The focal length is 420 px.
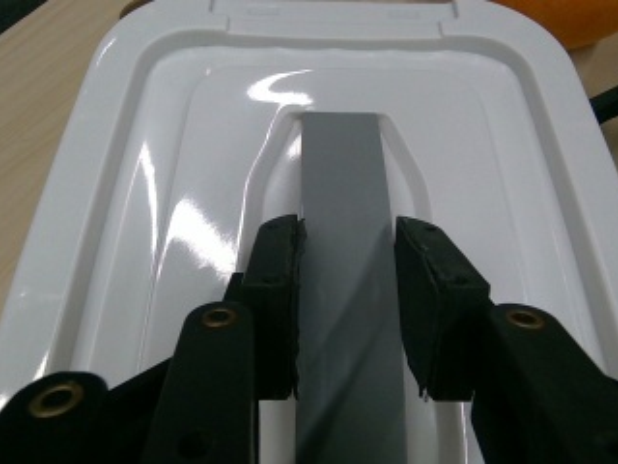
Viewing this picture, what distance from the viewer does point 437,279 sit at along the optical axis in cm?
7.8

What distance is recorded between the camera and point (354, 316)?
3.77 inches

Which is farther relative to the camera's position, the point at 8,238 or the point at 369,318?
the point at 8,238

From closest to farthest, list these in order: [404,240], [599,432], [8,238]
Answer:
[599,432] → [404,240] → [8,238]

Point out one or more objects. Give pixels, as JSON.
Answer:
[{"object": "flat grey handle", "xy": [342, 165]}]

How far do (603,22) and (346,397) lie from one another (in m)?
0.34

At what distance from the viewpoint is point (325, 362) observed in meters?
0.09

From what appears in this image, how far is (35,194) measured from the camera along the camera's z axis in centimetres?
27.4

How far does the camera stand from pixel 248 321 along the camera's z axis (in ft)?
0.23

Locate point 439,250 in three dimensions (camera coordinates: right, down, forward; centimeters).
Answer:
(2.7, 0.4, 8.8)

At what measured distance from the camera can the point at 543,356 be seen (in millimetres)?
61

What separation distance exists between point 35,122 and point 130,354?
0.817ft

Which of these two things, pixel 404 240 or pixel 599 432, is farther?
pixel 404 240

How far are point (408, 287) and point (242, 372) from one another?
46 mm

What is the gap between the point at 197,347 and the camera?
64mm

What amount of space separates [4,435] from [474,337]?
0.236 ft

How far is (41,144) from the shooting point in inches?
11.47

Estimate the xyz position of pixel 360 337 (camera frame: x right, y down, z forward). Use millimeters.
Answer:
(11, 24, 94)
